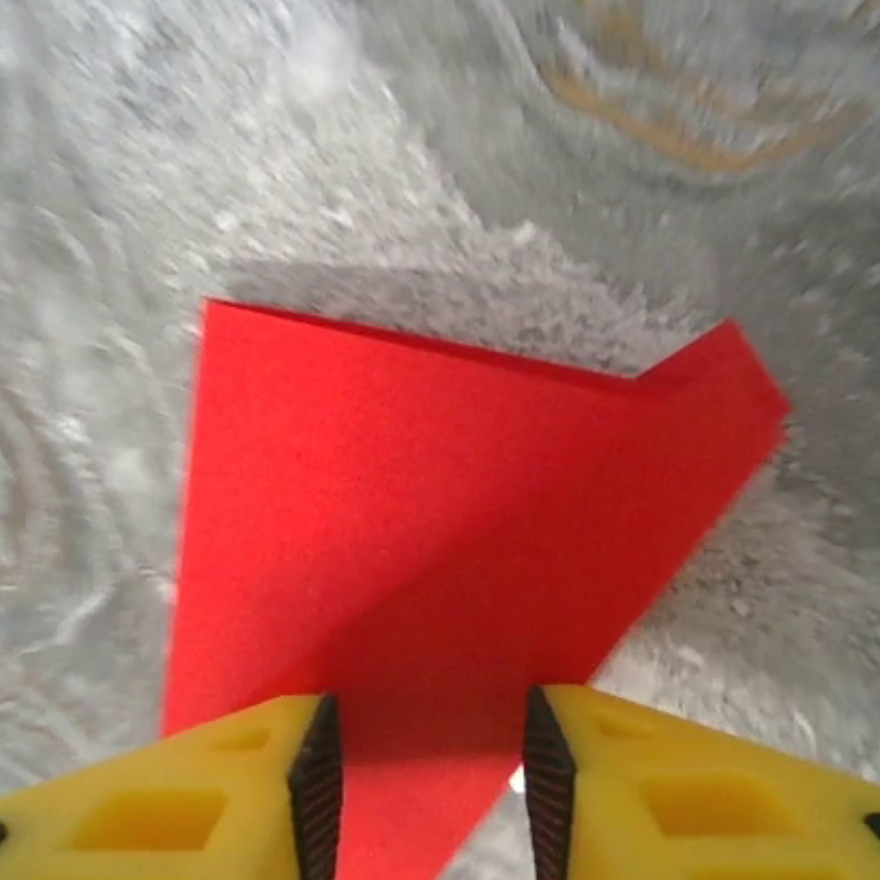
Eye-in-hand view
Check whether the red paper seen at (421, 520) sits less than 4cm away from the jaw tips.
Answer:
yes
